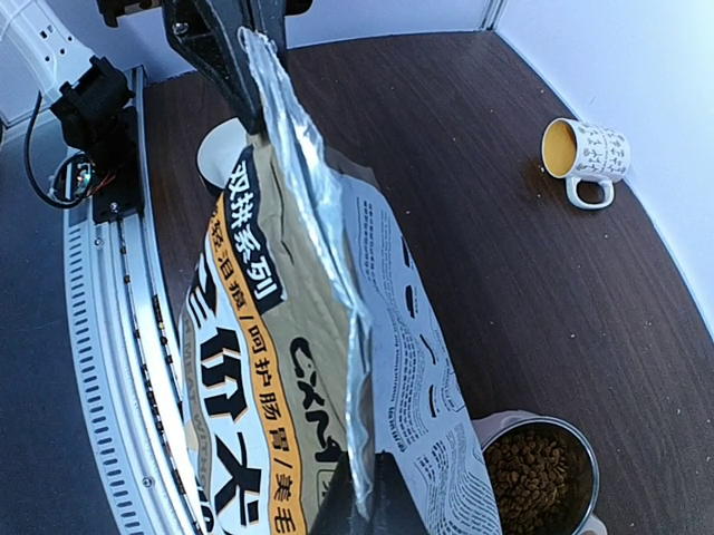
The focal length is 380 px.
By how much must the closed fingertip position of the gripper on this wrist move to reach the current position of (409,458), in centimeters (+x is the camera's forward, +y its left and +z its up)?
(4.2, -1.7, -2.1)

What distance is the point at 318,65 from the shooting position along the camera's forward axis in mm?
547

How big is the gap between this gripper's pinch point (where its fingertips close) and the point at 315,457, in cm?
2.1

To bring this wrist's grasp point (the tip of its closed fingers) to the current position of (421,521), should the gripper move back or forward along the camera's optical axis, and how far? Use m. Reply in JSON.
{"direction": "back", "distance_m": 0.032}

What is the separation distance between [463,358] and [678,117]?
515mm

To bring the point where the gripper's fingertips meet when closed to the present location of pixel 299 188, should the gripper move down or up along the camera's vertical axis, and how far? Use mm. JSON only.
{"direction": "up", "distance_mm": 72}

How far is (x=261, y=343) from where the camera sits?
12.4 cm

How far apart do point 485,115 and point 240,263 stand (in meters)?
0.534

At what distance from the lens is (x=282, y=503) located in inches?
4.43

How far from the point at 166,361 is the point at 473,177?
431 mm

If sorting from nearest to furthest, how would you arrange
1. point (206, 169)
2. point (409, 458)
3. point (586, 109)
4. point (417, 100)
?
1. point (409, 458)
2. point (206, 169)
3. point (417, 100)
4. point (586, 109)

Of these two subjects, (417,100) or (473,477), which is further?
(417,100)

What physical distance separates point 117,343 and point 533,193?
1.805 feet

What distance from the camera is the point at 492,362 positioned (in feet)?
1.244

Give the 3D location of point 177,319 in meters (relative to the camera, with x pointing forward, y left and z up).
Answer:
(0.357, 0.190, -0.056)

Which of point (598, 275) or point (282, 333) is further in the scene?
point (598, 275)

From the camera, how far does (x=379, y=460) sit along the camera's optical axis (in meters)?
0.083

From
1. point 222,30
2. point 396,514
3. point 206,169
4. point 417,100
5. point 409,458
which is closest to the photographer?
point 396,514

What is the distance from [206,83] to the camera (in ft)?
1.660

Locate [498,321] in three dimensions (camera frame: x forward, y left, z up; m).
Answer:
(0.400, -0.150, -0.063)

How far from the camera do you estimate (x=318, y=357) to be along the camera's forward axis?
4.01 inches

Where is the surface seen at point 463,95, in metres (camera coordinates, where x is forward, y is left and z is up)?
(0.557, -0.163, 0.275)

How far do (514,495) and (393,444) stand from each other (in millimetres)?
229

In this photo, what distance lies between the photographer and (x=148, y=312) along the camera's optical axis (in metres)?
0.355

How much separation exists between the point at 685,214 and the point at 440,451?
60.5 centimetres

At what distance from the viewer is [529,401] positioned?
0.365m
